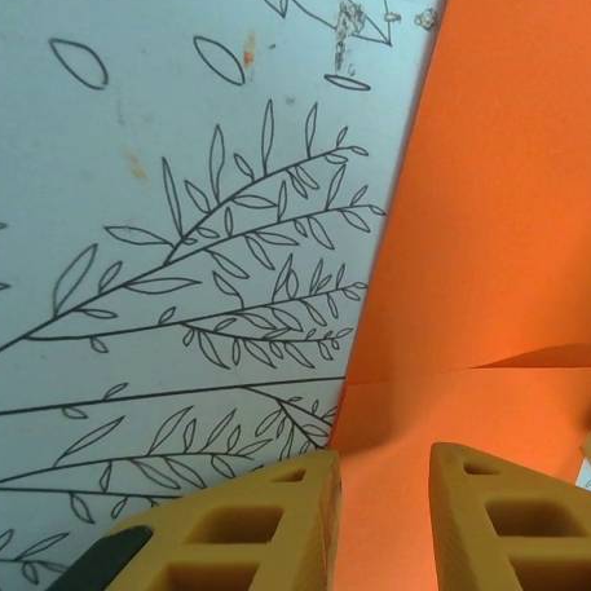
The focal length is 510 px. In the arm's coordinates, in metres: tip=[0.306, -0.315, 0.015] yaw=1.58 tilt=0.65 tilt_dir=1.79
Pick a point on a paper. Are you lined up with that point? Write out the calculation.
Paper: at (560, 164)
Where the gripper would land if it went straight down: (366, 455)
Error right in the image: about 0.050 m
Error up in the image: about 0.052 m
Image right, in the arm's axes = (cos(yaw), sin(yaw)) = (cos(1.58), sin(1.58)) = (-0.009, 1.000)
Image up, in the arm's axes = (-sin(yaw), cos(yaw)) = (-1.000, -0.009)
Move = error right * image right + error up * image up = 0.050 * (-0.009, 1.000) + 0.052 * (-1.000, -0.009) = (-0.052, 0.050) m
Goal = tip + move = (0.306, -0.315) + (-0.052, 0.050) = (0.254, -0.265) m
Length of the move = sqrt((-0.052)^2 + 0.050^2) = 0.072 m
Lined up (within 0.02 m)? 0.072 >= 0.02, so no
